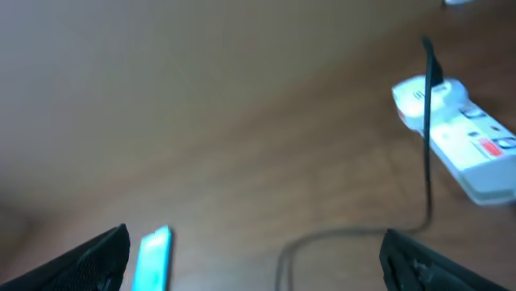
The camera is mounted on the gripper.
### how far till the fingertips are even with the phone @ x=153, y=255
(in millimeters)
253mm

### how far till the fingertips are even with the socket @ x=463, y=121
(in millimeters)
213mm

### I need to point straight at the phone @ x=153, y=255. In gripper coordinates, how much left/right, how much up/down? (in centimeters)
left 17.6cm, then down 28.4cm

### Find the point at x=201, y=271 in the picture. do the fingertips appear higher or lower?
higher

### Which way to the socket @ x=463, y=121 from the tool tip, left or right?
right

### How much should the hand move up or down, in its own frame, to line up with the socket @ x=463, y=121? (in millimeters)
down 29mm

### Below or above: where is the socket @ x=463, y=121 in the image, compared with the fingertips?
above

